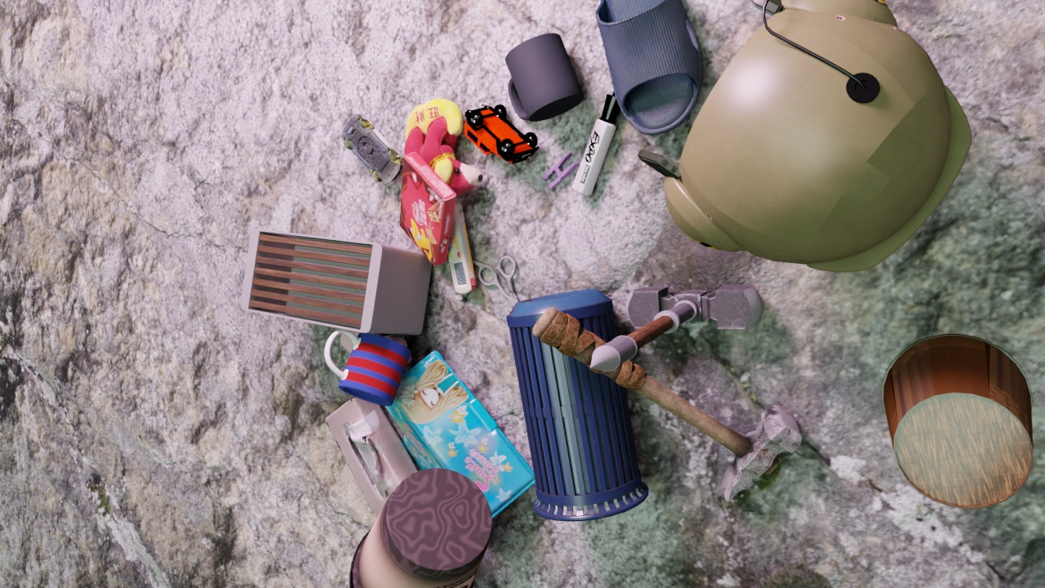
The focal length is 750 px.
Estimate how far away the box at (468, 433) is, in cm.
103.6
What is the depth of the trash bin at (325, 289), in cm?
104.0
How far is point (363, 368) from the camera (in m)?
0.95
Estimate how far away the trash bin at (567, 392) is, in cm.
89.4
